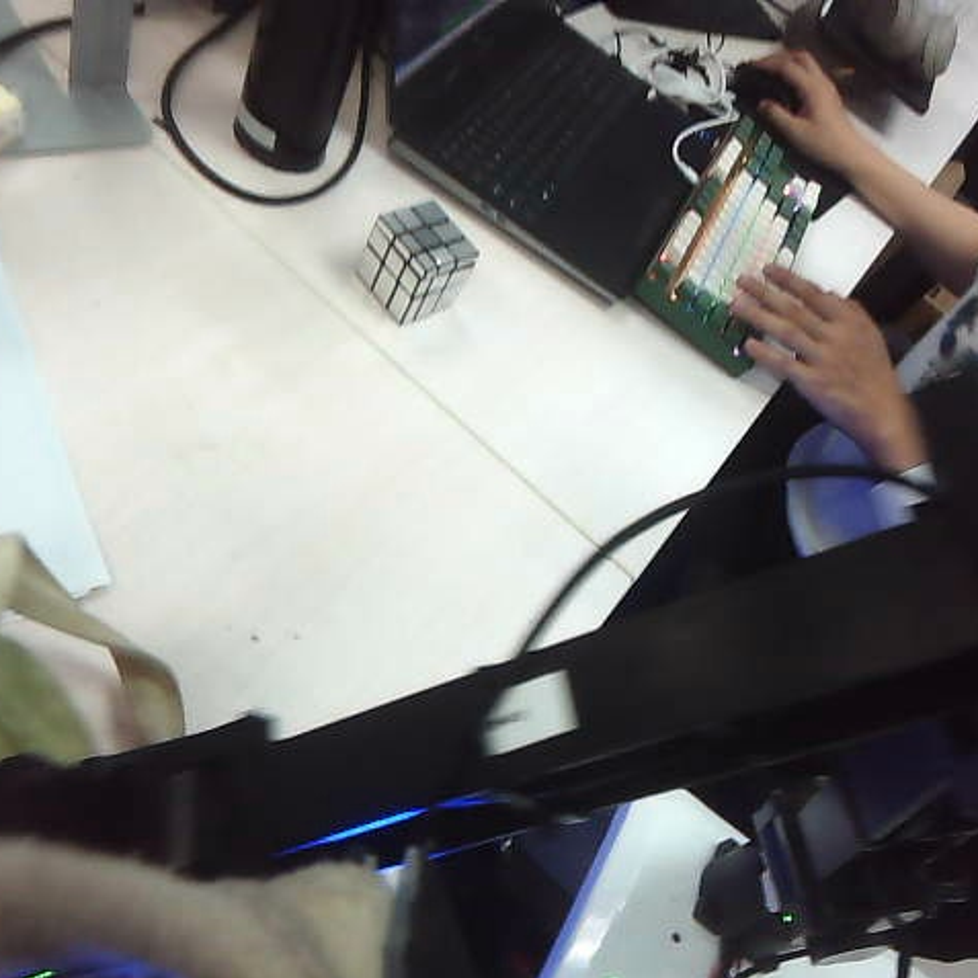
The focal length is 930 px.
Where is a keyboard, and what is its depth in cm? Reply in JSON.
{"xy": [523, 138], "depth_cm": 86.9}
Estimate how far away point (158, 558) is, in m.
0.525
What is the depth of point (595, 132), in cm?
92.7
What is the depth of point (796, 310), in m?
0.802
